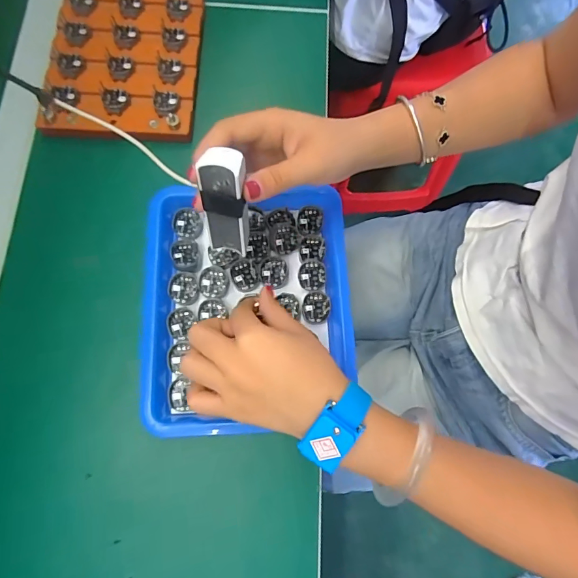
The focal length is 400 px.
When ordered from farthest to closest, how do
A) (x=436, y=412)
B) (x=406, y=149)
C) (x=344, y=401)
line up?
(x=436, y=412) > (x=406, y=149) > (x=344, y=401)

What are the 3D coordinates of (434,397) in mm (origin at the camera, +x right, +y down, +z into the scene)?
(163, 122, 449)

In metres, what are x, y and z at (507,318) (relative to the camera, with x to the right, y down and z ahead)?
(0.200, 0.027, 0.366)

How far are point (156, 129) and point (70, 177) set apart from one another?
0.316 ft

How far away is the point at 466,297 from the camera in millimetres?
397

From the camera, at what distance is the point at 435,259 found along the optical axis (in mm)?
463

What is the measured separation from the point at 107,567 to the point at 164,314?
200 millimetres

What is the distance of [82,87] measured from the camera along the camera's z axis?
0.400m

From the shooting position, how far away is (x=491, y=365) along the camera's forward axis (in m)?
0.381

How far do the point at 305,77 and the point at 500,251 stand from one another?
1.025ft

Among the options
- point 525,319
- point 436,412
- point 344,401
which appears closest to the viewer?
point 344,401

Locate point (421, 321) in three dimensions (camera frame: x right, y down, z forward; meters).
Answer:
(0.157, 0.039, 0.472)

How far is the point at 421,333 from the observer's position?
18.82 inches

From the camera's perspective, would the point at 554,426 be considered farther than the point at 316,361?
Yes

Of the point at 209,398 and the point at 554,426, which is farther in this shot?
the point at 554,426

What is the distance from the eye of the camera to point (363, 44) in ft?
2.004

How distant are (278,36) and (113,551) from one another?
53.6 cm

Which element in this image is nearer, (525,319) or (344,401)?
(344,401)

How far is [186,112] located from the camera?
400 mm

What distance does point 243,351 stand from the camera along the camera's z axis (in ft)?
0.879

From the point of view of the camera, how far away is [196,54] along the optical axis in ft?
1.373

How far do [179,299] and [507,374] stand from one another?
310mm

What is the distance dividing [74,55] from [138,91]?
3.09 inches
